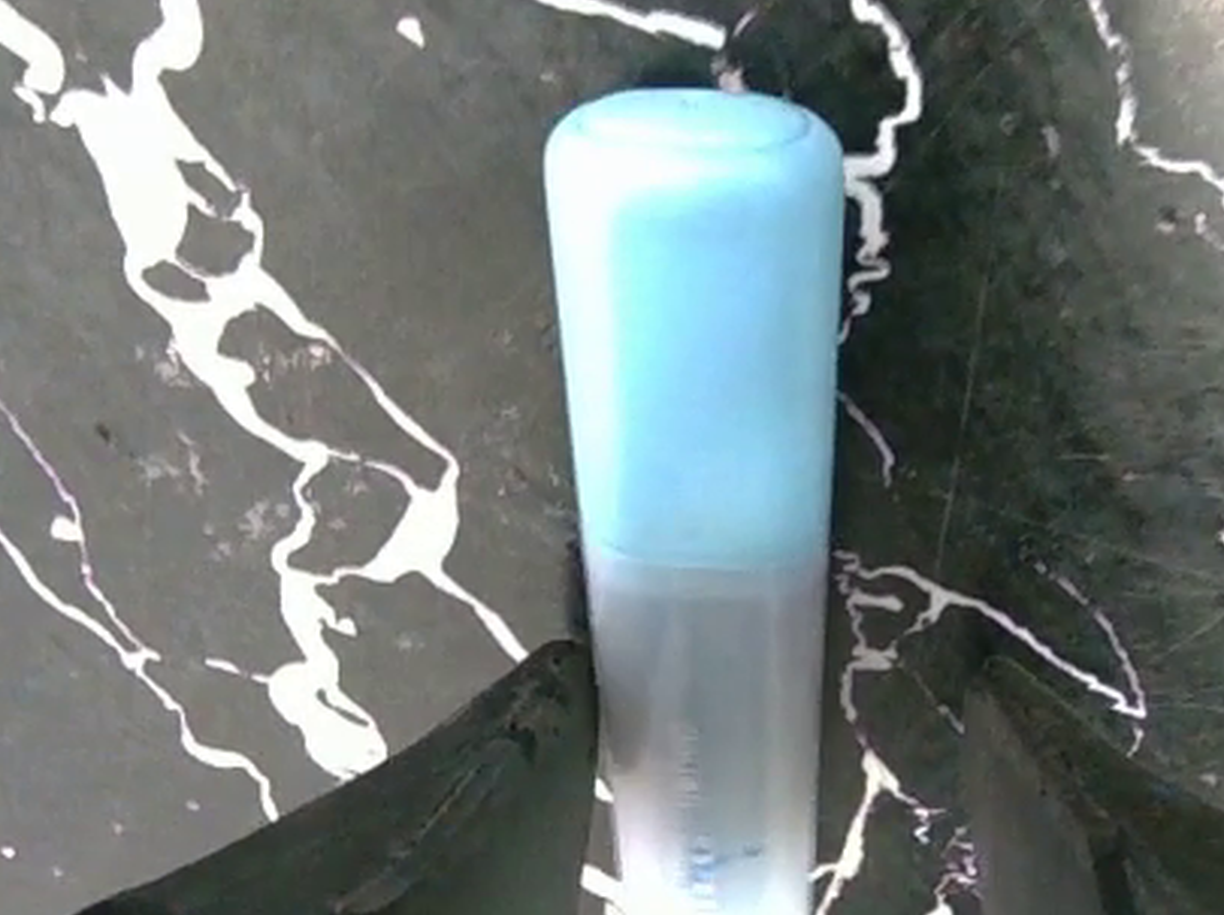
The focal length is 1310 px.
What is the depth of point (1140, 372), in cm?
12.6
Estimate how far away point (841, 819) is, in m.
0.167
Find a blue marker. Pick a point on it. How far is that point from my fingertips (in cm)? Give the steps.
Where the fingertips would meet: pixel (774, 678), depth: about 14.9 cm
Blue marker: pixel (702, 391), depth: about 11.3 cm
Ahead = object depth - fingertip depth = 11.3 - 14.9 = -3.6 cm
Right of the fingertips: about -0.6 cm
Down from the fingertips: about -2.9 cm
Total distance = sqrt(ahead^2 + right^2 + down^2) = sqrt((-3.6)^2 + (-0.6)^2 + (-2.9)^2) = 4.7 cm
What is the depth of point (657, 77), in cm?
11.2
